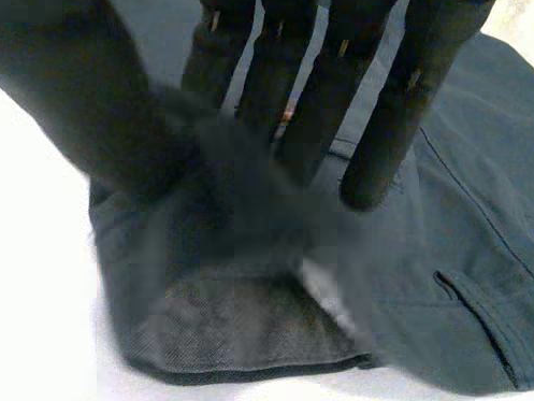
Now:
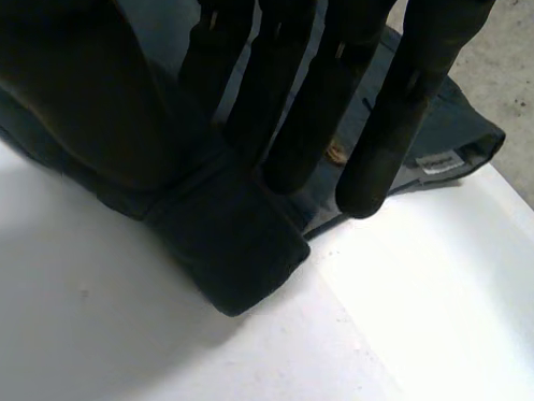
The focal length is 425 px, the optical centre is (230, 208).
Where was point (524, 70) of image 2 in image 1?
out of view
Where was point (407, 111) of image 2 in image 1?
on the gripper
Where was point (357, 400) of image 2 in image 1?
out of view
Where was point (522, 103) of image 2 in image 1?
out of view
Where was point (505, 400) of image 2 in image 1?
out of view
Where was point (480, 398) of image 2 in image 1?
out of view
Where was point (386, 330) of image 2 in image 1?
out of view
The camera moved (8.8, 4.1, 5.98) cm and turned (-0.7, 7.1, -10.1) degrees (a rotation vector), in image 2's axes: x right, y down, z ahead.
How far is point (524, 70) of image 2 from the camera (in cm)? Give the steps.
Same point in image 1: out of view, so can't triangulate
Depth: about 56.2 cm
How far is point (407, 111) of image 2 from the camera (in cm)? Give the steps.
Same point in image 1: it moves with the camera, so can't triangulate
Depth: about 12.2 cm
